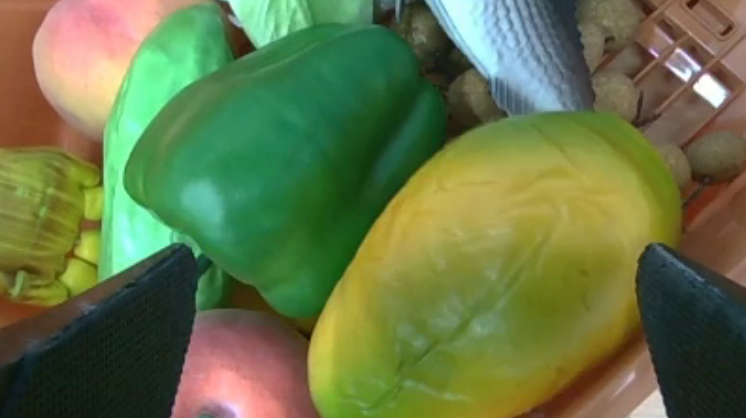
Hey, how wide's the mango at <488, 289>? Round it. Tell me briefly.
Maybe 0.06 metres.
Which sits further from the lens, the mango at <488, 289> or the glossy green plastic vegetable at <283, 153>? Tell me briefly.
Looks like the glossy green plastic vegetable.
